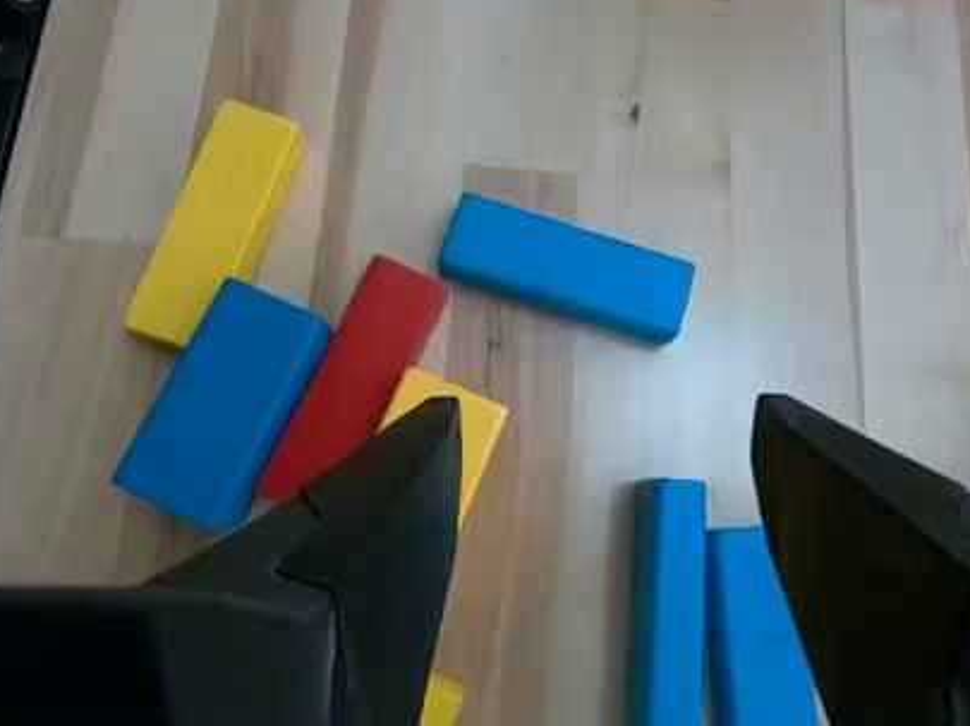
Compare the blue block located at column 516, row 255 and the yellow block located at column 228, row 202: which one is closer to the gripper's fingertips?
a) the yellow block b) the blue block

b

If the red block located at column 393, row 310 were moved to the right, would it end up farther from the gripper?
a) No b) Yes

a

